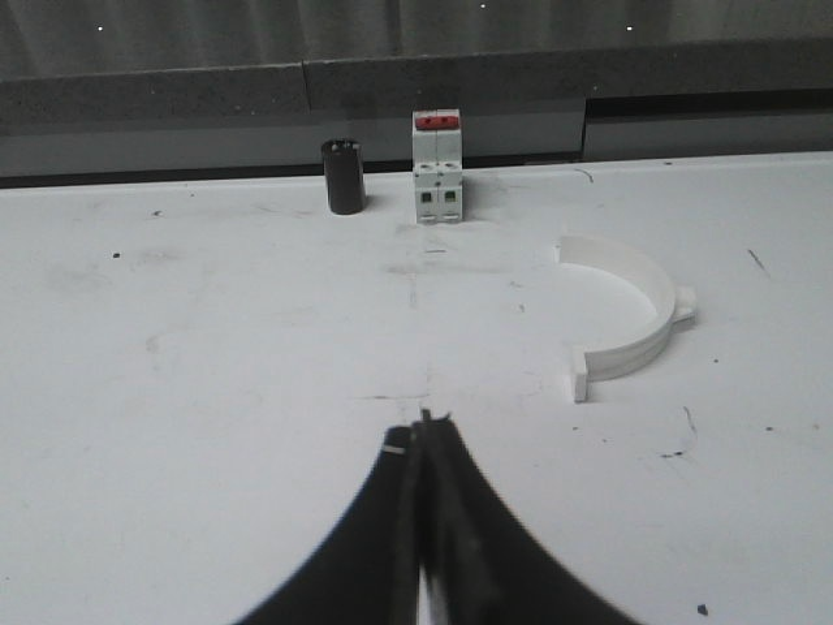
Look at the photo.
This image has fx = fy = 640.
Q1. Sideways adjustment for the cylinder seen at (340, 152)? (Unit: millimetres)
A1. 59 to the left

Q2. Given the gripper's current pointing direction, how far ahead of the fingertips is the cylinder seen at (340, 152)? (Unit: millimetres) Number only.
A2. 386

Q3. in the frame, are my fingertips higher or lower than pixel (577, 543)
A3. higher

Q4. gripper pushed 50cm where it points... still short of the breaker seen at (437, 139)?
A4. nope

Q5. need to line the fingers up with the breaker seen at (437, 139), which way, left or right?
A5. right

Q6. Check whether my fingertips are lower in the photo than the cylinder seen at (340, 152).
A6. yep

